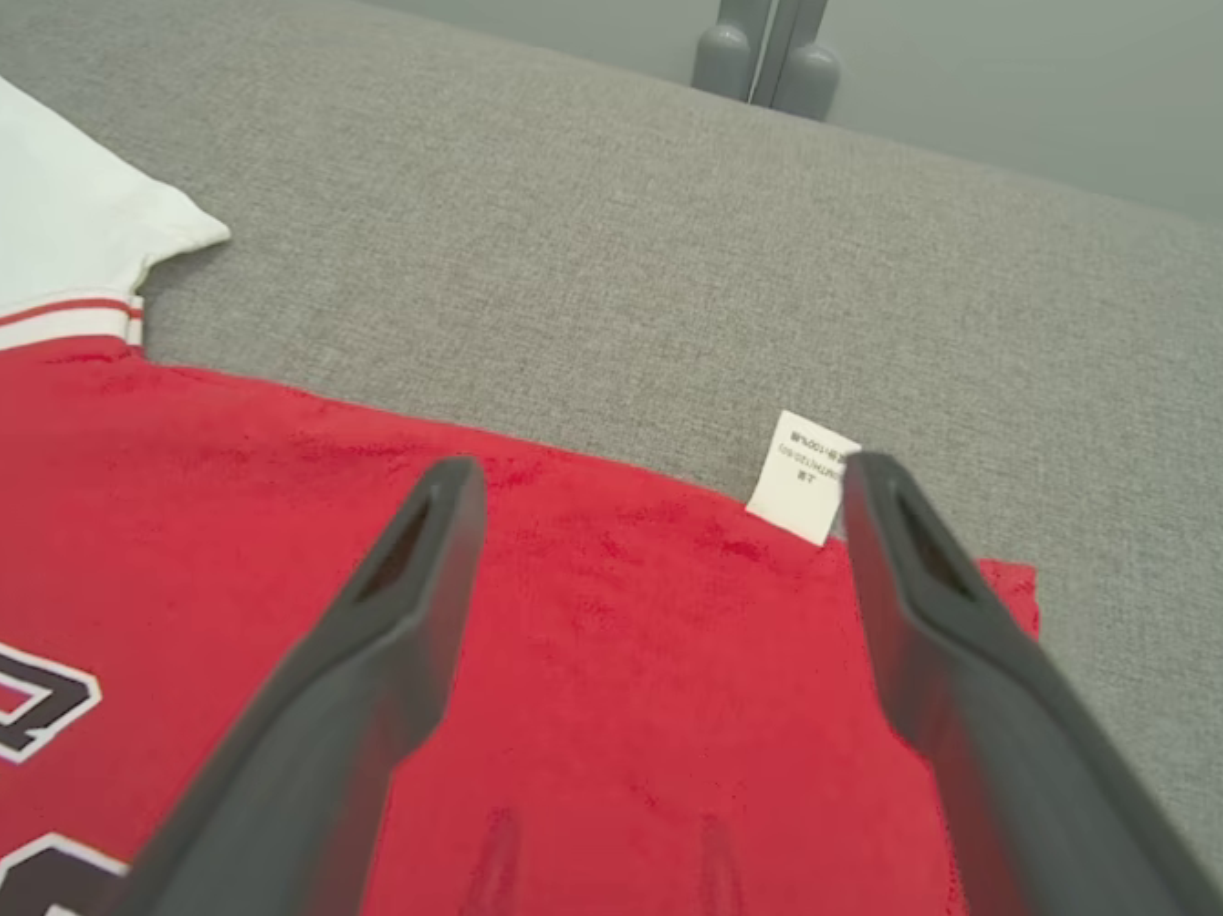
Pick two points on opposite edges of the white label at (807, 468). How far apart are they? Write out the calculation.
True span ~ 3.1 cm
Edges: (785, 528), (823, 428)
Span in pixels = sqrt((823 - 785)**2 + (528 - 428)**2) = 107 px
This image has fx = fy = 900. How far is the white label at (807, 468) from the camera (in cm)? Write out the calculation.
Depth = focal length * true span / span in pixels = 900 * 3.1 / 107 = 26.1 cm
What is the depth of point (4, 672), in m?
0.213
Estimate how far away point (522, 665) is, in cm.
22.7
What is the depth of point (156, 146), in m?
0.325
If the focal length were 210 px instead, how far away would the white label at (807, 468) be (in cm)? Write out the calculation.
Depth = focal length * true span / span in pixels = 210 * 3.1 / 107 = 6.1 cm
